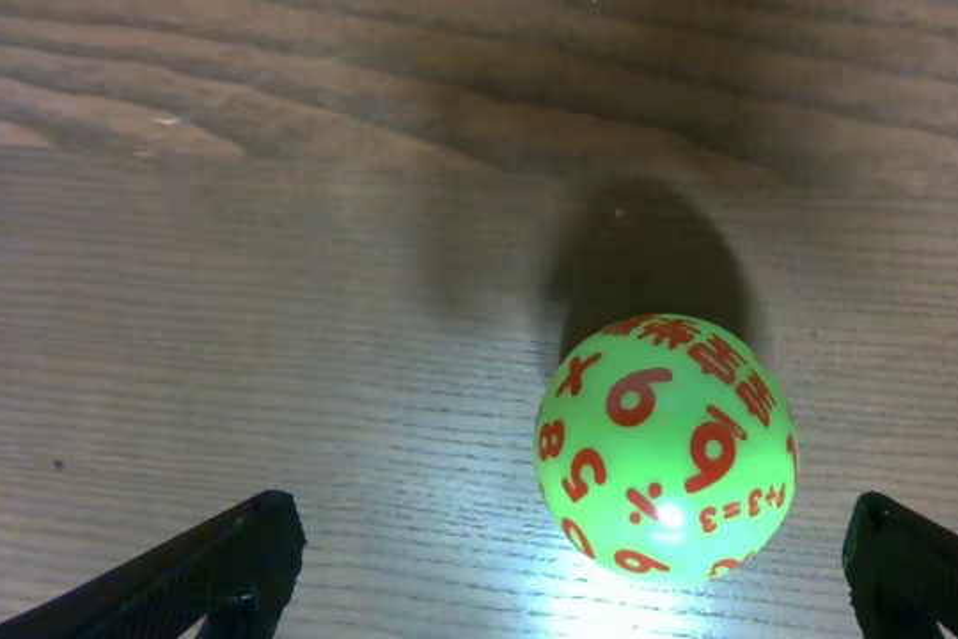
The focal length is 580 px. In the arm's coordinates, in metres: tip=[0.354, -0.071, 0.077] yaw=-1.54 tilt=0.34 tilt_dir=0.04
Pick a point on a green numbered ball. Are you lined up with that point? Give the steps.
Green numbered ball: at (667, 451)
Where the gripper would land: (560, 456)
Gap right in the picture ≈ 0.021 m
Gap up in the picture ≈ 0.004 m
Picture right, in the arm's axes = (cos(yaw), sin(yaw)) = (cos(-1.54), sin(-1.54)) = (0.031, -1.000)
Picture up, in the arm's axes = (-sin(yaw), cos(yaw)) = (1.000, 0.031)
Move = gap right · picture right + gap up · picture up = 0.021 · (0.031, -1.000) + 0.004 · (1.000, 0.031) = (0.005, -0.021) m
New position = tip + move = (0.354, -0.071) + (0.005, -0.021) = (0.359, -0.092) m
Length of the move = √(0.005² + (-0.021)²) = 0.022 m
Lined up (within 0.02 m)? 0.022 ≥ 0.02, so no
